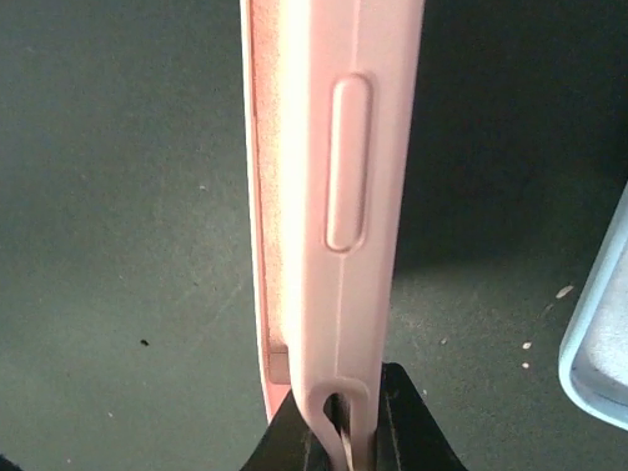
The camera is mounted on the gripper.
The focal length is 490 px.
Prompt: Has the point at [432, 58] got more than 9 inches of space between it and the camera?
Response: no

Prompt: Is it the point at [99, 133] or the point at [626, 397] that's farther from the camera?
Response: point at [99, 133]

Prompt: How much farther off is the point at [3, 299] than the point at [181, 73]? (Unit: inches)
Response: 3.6

Prompt: Can you tell how far the point at [145, 371] is from the camera? (Unit: inches)
Response: 8.9

